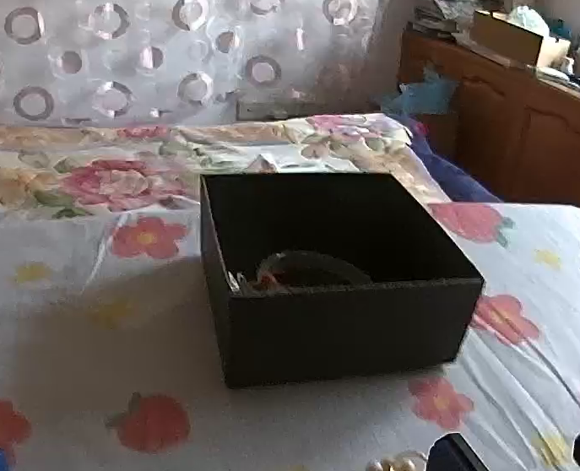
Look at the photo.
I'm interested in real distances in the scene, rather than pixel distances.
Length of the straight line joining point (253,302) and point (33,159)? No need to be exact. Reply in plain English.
The actual distance between point (253,302) and point (33,159) is close to 1.1 meters.

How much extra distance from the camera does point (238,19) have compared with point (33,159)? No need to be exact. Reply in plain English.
How much farther point (238,19) is than point (33,159) from the camera: 0.8 meters.

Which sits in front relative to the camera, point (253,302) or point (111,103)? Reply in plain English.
Looking at point (253,302) and point (111,103), the camera sits closer to point (253,302).

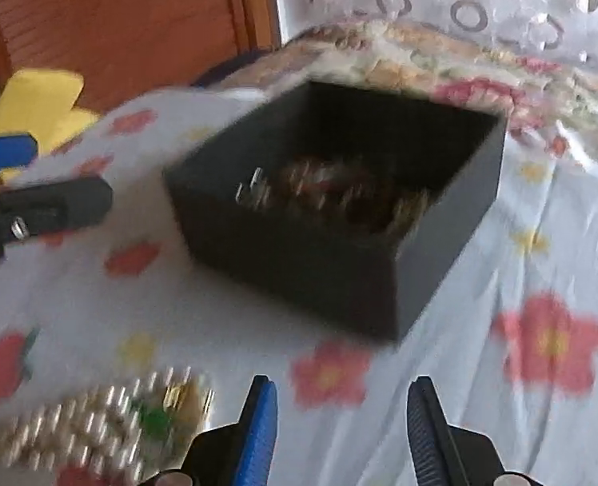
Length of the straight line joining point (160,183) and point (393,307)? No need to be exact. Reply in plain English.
The actual distance between point (160,183) and point (393,307) is close to 0.2 meters.

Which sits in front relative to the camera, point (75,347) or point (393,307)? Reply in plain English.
Looking at point (75,347) and point (393,307), the camera sits closer to point (393,307).

